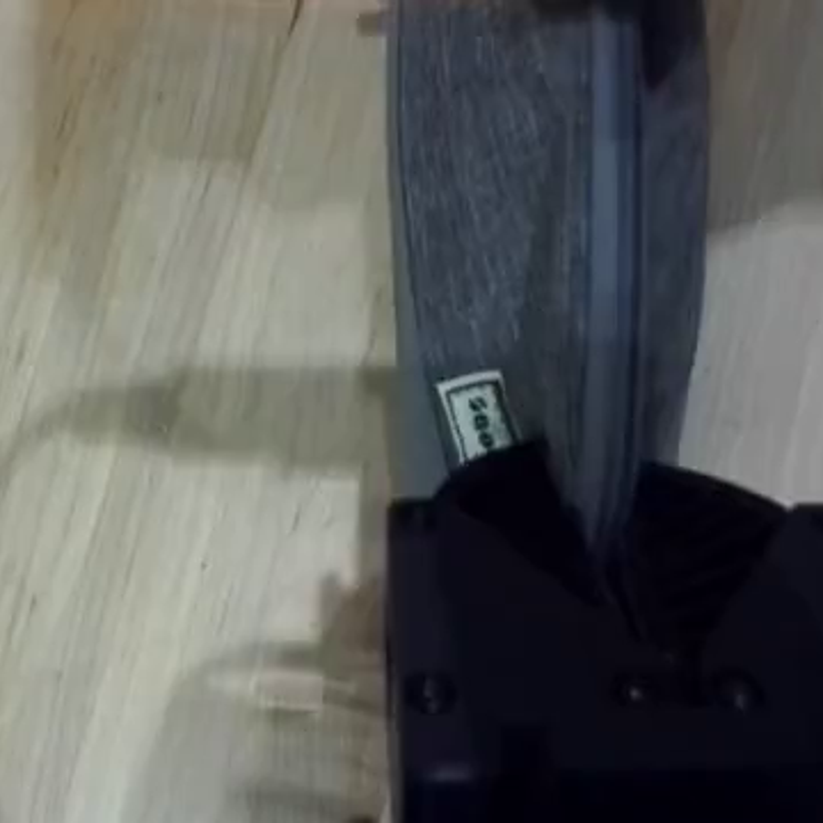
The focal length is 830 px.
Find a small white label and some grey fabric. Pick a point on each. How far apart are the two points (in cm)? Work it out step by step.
Small white label: pixel (472, 396), depth: about 21.6 cm
Grey fabric: pixel (501, 225), depth: about 20.9 cm
Difference across the image: about 4.3 cm
Depth difference = 21.6 - 20.9 = 0.7 cm
Distance = sqrt(difference across the image^2 + depth difference^2) = sqrt(4.3^2 + 0.7^2) = 4.4 cm
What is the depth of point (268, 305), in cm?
26.1
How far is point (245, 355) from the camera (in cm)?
25.9
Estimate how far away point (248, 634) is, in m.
0.253
